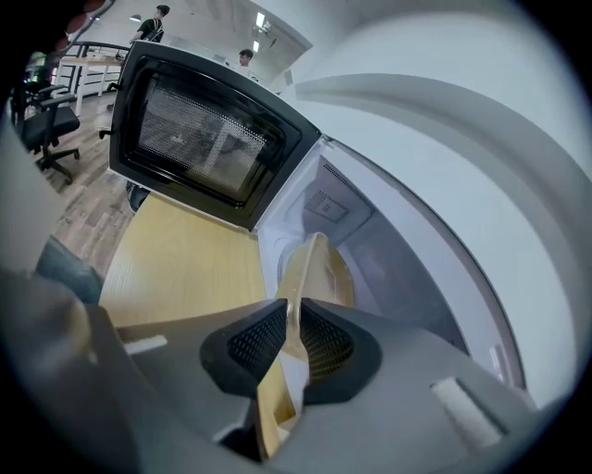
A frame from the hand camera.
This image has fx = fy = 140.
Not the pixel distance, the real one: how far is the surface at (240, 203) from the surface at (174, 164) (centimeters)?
I'd say 14.6cm.
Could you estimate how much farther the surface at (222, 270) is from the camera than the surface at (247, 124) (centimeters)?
Just about 4.7cm.
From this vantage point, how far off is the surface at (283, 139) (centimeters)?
Roughly 18.9cm from the viewpoint.
